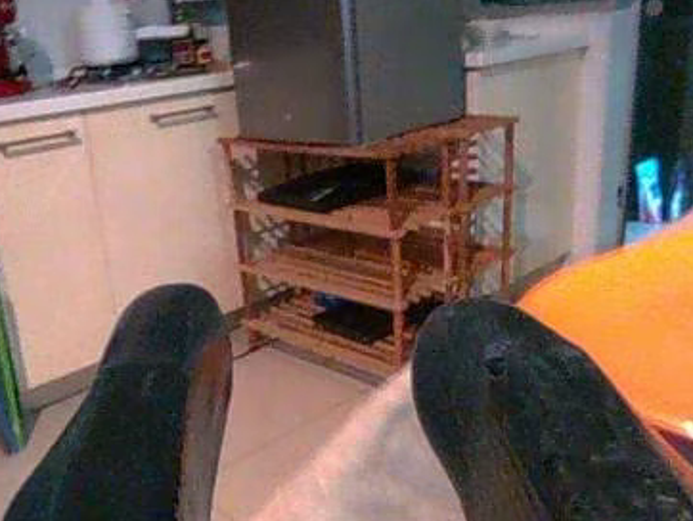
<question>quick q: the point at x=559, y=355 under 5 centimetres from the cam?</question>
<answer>no</answer>
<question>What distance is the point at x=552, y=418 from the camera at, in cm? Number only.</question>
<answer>7.2</answer>
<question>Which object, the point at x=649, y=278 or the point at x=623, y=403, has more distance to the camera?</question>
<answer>point at x=649, y=278</answer>
